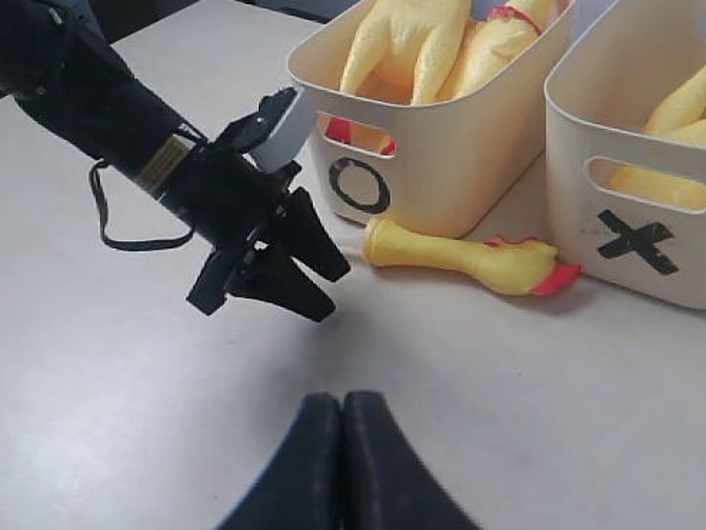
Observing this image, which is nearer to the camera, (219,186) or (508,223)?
(219,186)

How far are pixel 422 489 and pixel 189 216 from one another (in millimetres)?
369

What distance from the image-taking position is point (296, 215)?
481mm

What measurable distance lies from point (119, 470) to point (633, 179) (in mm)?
414

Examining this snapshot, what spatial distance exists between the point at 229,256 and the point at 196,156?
66 mm

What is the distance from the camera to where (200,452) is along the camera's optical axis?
47.9 centimetres

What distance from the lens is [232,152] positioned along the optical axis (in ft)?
1.420

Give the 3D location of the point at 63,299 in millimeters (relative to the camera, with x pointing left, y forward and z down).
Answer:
(253, 615, 30)

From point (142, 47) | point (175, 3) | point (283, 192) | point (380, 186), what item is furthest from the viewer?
point (175, 3)

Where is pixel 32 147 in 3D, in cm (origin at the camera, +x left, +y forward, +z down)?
(37.5, 82.2, -13.7)

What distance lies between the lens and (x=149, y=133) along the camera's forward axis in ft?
1.334

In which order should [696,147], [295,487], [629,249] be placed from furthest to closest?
[629,249]
[696,147]
[295,487]

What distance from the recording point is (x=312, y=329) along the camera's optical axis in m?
0.549

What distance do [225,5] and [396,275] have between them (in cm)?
66.8

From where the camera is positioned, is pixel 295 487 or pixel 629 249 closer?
pixel 295 487

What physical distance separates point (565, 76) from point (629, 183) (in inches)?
3.56

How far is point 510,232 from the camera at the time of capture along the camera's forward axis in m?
0.600

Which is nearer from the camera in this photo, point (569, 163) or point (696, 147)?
point (696, 147)

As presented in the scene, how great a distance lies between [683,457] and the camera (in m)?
0.431

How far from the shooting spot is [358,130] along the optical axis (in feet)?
1.865

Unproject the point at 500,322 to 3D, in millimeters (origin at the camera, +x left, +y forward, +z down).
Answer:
(-110, 528, 43)

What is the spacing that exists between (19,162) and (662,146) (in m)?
0.682

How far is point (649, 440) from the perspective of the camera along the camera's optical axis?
0.442 m
